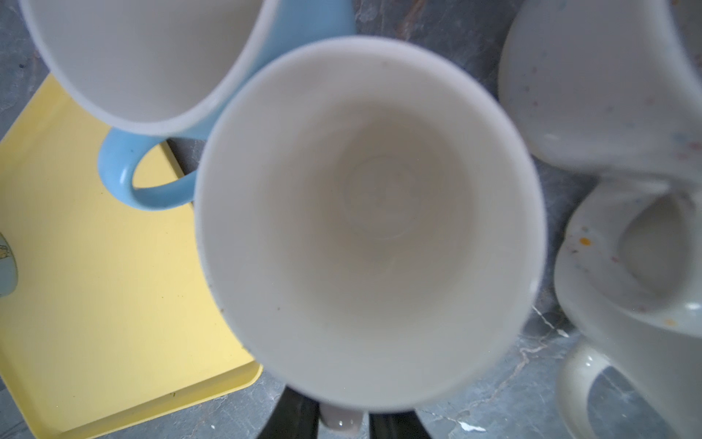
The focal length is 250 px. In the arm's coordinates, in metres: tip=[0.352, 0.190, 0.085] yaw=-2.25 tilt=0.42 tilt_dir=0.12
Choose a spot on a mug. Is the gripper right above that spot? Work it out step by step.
Mug: pixel (152, 63)
Spot straight below the gripper: (374, 279)
Offset right in the image ≈ -0.063 m
Offset up in the image ≈ 0.100 m
Image right, in the arm's axes = (cos(yaw), sin(yaw)) = (cos(-2.25), sin(-2.25)) = (-0.628, -0.778)
Image up, in the arm's axes = (-sin(yaw), cos(yaw)) = (0.778, -0.628)
Move = offset right * image right + offset up * image up = -0.063 * (-0.628, -0.778) + 0.100 * (0.778, -0.628) = (0.117, -0.014) m
New position = tip + move = (0.352, 0.190) + (0.117, -0.014) = (0.469, 0.176) m
Length of the move = sqrt(0.117^2 + (-0.014)^2) = 0.118 m
Lined up (within 0.02 m)? 0.118 >= 0.02, so no
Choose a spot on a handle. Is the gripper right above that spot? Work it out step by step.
Handle: pixel (125, 148)
Spot straight below the gripper: (374, 279)
Offset right in the image ≈ -0.064 m
Offset up in the image ≈ 0.073 m
Image right, in the arm's axes = (cos(yaw), sin(yaw)) = (cos(-2.25), sin(-2.25)) = (-0.628, -0.778)
Image up, in the arm's axes = (-sin(yaw), cos(yaw)) = (0.778, -0.628)
Move = offset right * image right + offset up * image up = -0.064 * (-0.628, -0.778) + 0.073 * (0.778, -0.628) = (0.097, 0.004) m
New position = tip + move = (0.352, 0.190) + (0.097, 0.004) = (0.449, 0.194) m
Length of the move = sqrt(0.097^2 + 0.004^2) = 0.097 m
Lined up (within 0.02 m)? 0.097 >= 0.02, so no
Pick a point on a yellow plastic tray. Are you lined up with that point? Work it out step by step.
Yellow plastic tray: pixel (120, 348)
Spot straight below the gripper: (374, 279)
Offset right in the image ≈ -0.250 m
Offset up in the image ≈ -0.096 m
Image right, in the arm's axes = (cos(yaw), sin(yaw)) = (cos(-2.25), sin(-2.25)) = (-0.628, -0.778)
Image up, in the arm's axes = (-sin(yaw), cos(yaw)) = (0.778, -0.628)
Move = offset right * image right + offset up * image up = -0.250 * (-0.628, -0.778) + (-0.096) * (0.778, -0.628) = (0.082, 0.255) m
New position = tip + move = (0.352, 0.190) + (0.082, 0.255) = (0.434, 0.445) m
Length of the move = sqrt(0.082^2 + 0.255^2) = 0.268 m
Lined up (within 0.02 m)? 0.268 >= 0.02, so no
